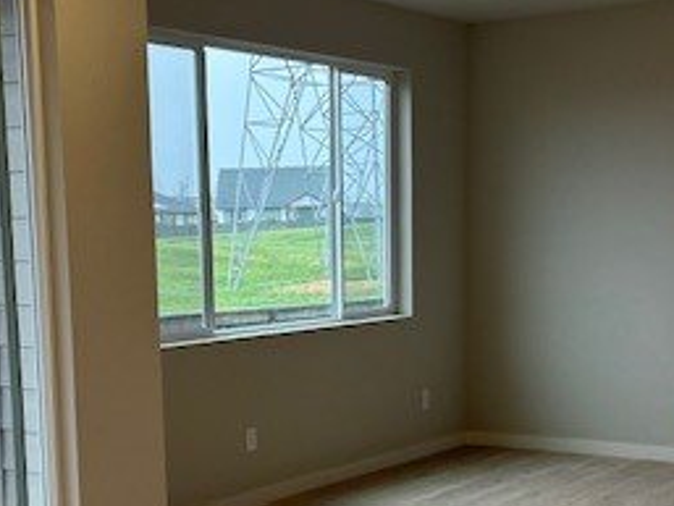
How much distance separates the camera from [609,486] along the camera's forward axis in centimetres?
633

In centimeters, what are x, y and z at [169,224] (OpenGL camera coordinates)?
(-77, 13, -557)

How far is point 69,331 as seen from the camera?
4067 millimetres

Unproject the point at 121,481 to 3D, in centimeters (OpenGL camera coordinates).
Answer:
(-78, -82, -426)

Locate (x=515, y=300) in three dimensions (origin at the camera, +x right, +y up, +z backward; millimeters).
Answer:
(1102, -302, -7566)

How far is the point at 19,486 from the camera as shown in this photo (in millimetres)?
4086

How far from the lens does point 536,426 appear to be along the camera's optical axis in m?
7.48

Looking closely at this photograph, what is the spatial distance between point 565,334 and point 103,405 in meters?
3.85

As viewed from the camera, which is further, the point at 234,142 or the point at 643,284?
the point at 643,284

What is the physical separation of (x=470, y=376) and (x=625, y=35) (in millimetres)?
2236

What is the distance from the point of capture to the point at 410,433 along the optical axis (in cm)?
717

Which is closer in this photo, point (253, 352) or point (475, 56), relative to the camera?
point (253, 352)

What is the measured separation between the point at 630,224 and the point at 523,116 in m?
0.95

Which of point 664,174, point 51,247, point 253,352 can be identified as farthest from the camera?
point 664,174

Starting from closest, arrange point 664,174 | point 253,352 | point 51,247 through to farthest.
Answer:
point 51,247 → point 253,352 → point 664,174

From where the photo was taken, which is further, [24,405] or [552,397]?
[552,397]

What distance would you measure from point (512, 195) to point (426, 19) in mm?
1177

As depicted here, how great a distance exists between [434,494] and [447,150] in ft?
7.57

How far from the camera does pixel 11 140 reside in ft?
13.3

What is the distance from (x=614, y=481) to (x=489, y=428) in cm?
130

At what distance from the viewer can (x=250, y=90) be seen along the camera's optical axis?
6.10m

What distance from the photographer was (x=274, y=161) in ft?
20.5

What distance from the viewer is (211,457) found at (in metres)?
5.67
